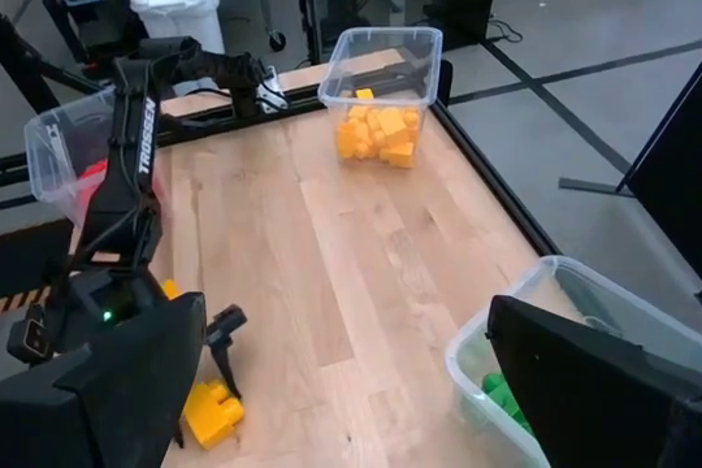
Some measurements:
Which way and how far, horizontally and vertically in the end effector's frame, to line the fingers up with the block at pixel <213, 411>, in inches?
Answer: left 5.0 / down 12.2
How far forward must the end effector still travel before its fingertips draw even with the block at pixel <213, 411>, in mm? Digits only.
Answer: 291
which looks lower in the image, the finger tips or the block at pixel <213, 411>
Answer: the block at pixel <213, 411>
